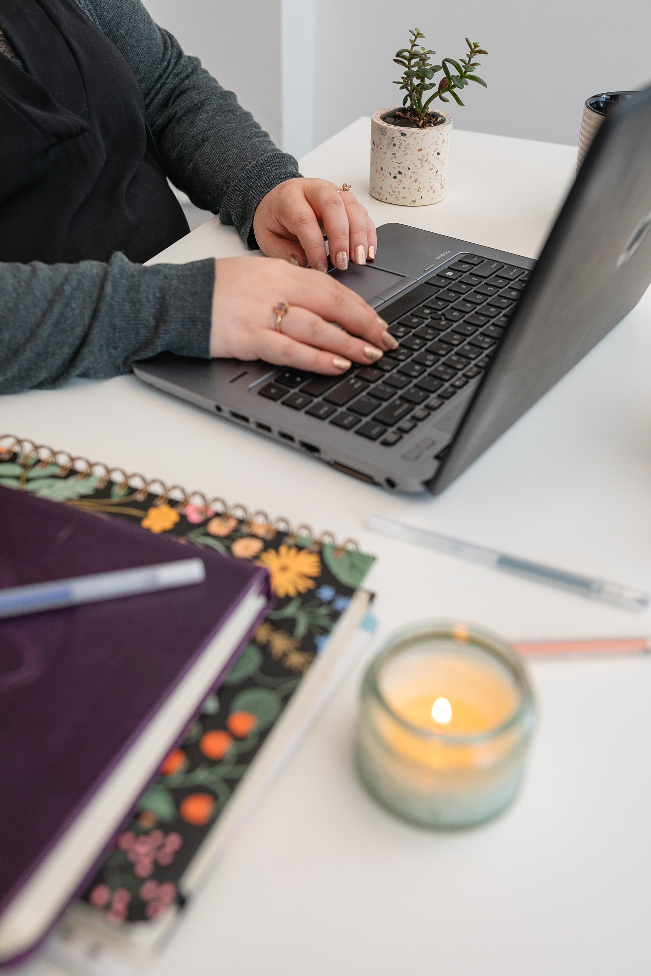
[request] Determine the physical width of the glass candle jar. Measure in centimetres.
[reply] 8.3 centimetres
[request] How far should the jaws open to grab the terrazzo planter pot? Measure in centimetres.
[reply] 7.3 centimetres
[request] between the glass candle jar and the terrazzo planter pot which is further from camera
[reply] The terrazzo planter pot
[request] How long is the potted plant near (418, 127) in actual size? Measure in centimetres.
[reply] 16.6 centimetres
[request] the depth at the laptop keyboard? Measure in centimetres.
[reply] 73.3 centimetres
